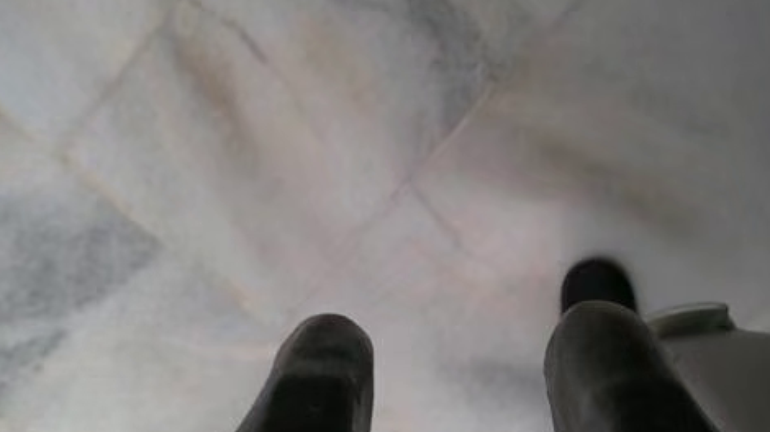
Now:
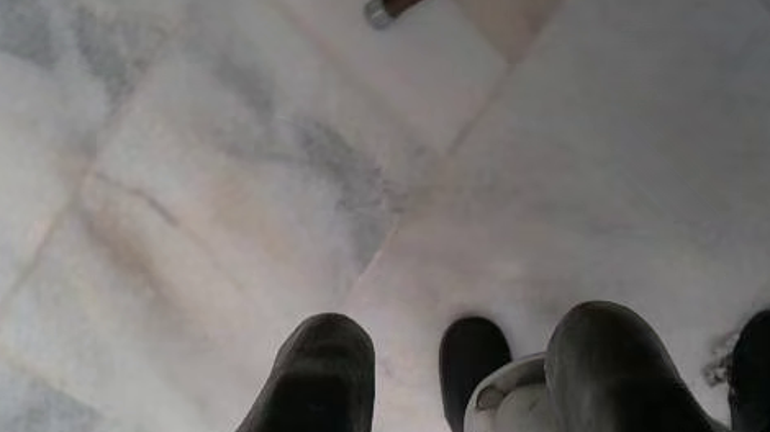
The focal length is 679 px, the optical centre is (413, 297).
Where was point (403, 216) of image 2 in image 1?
[497, 85]
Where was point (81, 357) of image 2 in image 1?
[150, 183]
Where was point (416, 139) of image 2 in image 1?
[522, 7]
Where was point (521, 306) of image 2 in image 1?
[602, 195]
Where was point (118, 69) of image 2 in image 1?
out of view
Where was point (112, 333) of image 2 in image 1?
[185, 163]
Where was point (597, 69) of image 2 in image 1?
out of view
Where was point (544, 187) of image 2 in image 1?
[646, 75]
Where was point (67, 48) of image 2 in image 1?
out of view
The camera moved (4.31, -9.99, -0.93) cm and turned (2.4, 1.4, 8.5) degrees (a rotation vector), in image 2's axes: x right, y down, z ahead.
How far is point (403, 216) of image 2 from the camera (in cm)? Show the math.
Same point in image 1: (497, 85)
Lens distortion: small
Without the rotation = (497, 85) rotated by (-2.4, -1.4, -8.5) degrees = (450, 107)
Parallax in y = 107 - 216 = -109 px
Pixels from centre = 107 - 297 = -190 px
Depth = (focal length · move down - pixels from centre · move ahead) / parallax = (679 · (-9.99) - (-190) · (-0.93)) / (-109) = (-6783.21 - 176.7) / (-109) = -6959.91 / (-109) = 63.9 cm
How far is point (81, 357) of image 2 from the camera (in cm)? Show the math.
Same point in image 1: (150, 183)
Lens distortion: small
Without the rotation = (150, 183) rotated by (-2.4, -1.4, -8.5) degrees = (120, 252)
Parallax in y = 252 - 357 = -105 px
Pixels from centre = 252 - 297 = -45 px
Depth = (focal length · move down - pixels from centre · move ahead) / parallax = (679 · (-9.99) - (-45) · (-0.93)) / (-105) = (-6783.21 - 41.85) / (-105) = -6825.06 / (-105) = 65.0 cm
